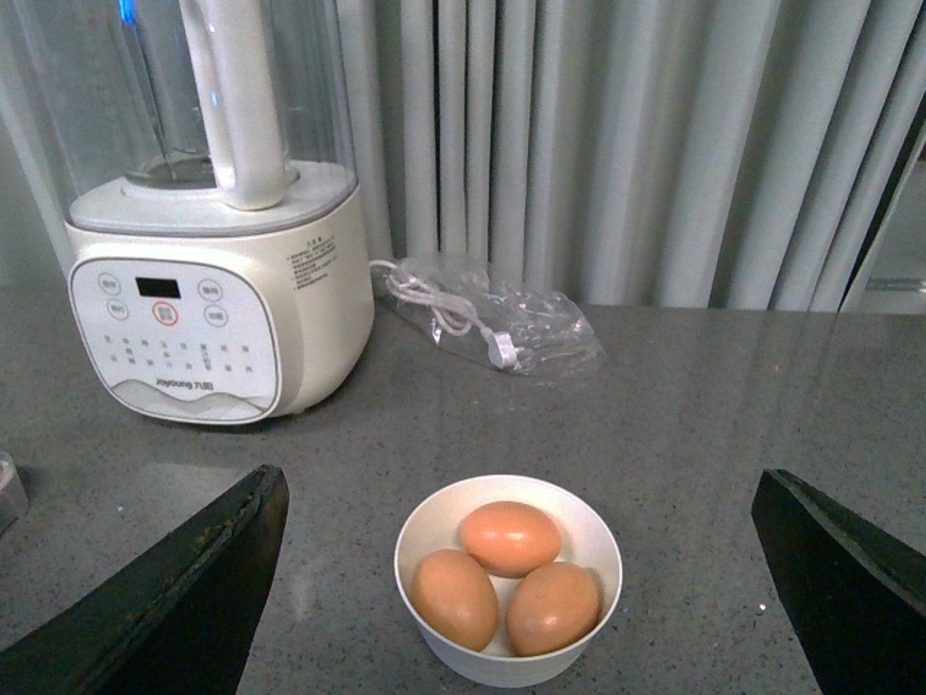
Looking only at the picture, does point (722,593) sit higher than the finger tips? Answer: no
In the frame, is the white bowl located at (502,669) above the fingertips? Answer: no
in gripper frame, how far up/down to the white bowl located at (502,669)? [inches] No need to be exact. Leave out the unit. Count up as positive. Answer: -7
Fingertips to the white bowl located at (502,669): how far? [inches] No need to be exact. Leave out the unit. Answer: 8
